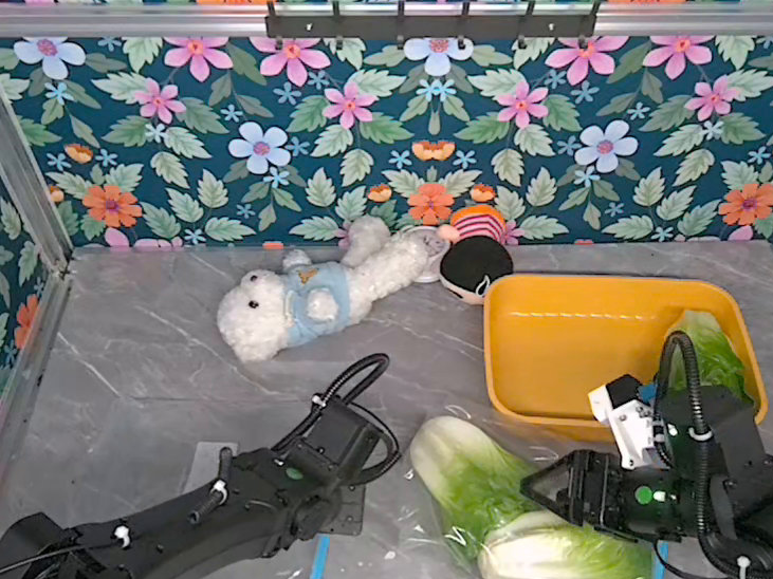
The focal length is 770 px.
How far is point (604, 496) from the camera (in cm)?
66.6
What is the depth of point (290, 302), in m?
1.040
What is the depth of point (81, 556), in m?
0.486
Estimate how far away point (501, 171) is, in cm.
115.3
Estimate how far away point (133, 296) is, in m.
1.177
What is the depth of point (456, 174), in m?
1.155
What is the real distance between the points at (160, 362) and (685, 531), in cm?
73.9
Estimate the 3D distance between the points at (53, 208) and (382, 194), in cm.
50.9
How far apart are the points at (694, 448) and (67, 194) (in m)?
0.979
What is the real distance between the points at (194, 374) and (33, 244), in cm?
36.7
